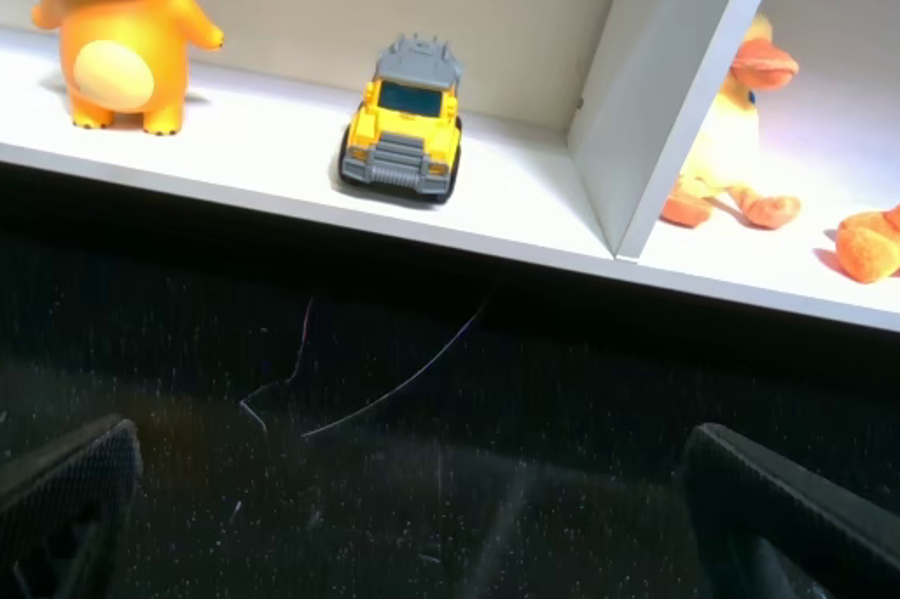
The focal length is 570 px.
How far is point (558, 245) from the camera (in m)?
0.29
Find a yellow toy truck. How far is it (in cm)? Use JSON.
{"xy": [401, 144], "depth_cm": 28.3}
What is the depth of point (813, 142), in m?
0.40
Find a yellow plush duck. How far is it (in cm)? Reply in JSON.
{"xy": [720, 168], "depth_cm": 34.2}
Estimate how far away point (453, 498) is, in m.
0.27
